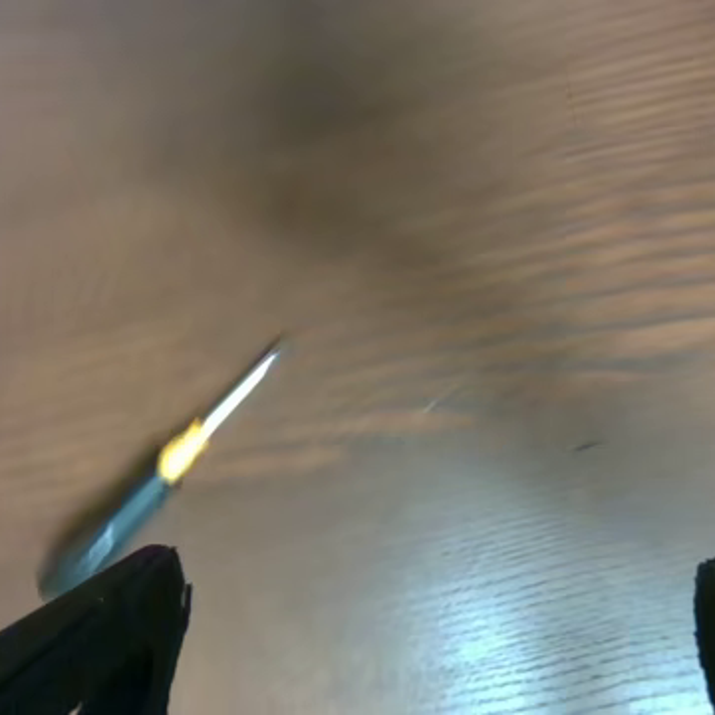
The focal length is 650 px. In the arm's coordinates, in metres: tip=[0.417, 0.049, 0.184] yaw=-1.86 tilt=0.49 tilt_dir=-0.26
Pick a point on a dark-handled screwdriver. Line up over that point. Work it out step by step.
Dark-handled screwdriver: at (96, 543)
Where the gripper would land: (448, 446)
Error right in the picture ≈ -0.153 m
Error up in the picture ≈ -0.041 m
Picture right, in the arm's axes = (cos(yaw), sin(yaw)) = (cos(-1.86), sin(-1.86)) = (-0.285, -0.958)
Picture up, in the arm's axes = (-sin(yaw), cos(yaw)) = (0.958, -0.285)
Move = error right * picture right + error up * picture up = -0.153 * (-0.285, -0.958) + (-0.041) * (0.958, -0.285) = (0.004, 0.158) m
Goal = tip + move = (0.417, 0.049) + (0.004, 0.158) = (0.421, 0.207) m
Length of the move = sqrt(0.004^2 + 0.158^2) = 0.158 m
Lined up before the move (within 0.02 m)? 0.158 >= 0.02, so no
